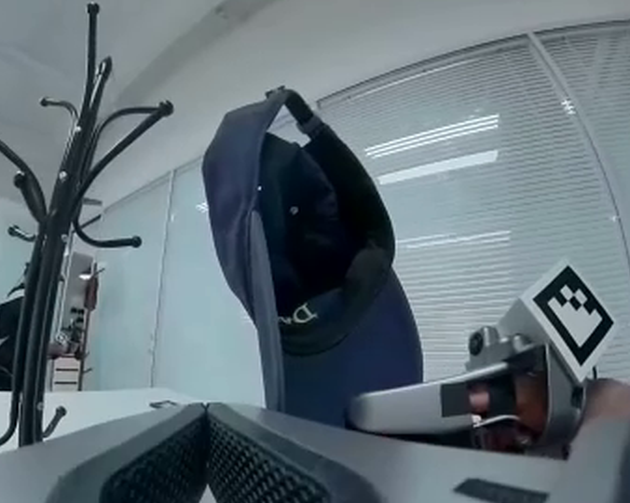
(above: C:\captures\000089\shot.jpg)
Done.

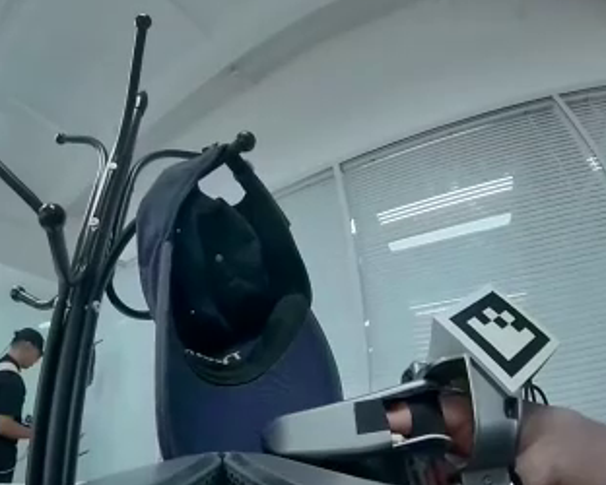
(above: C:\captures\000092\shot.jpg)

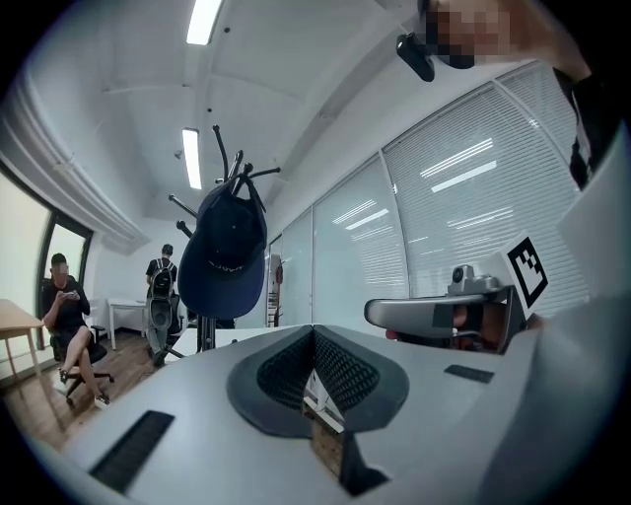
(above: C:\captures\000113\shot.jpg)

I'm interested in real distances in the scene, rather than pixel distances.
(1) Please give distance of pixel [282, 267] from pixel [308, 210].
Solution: 112.4cm
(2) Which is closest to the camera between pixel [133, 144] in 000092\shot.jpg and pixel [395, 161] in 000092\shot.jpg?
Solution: pixel [133, 144] in 000092\shot.jpg
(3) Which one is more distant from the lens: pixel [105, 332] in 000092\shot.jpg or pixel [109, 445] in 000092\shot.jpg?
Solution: pixel [105, 332] in 000092\shot.jpg
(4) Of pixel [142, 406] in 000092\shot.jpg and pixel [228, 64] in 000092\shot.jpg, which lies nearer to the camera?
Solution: pixel [142, 406] in 000092\shot.jpg
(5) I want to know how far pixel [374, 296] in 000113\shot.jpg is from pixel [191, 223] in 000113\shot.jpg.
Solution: 381.6cm
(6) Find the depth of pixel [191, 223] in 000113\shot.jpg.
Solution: 279.0cm
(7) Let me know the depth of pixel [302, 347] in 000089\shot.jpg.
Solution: 20.5cm
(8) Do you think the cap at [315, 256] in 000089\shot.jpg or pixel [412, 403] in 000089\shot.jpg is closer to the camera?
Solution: pixel [412, 403] in 000089\shot.jpg
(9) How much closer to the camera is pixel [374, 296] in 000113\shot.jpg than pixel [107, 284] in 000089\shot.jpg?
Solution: 79.7cm
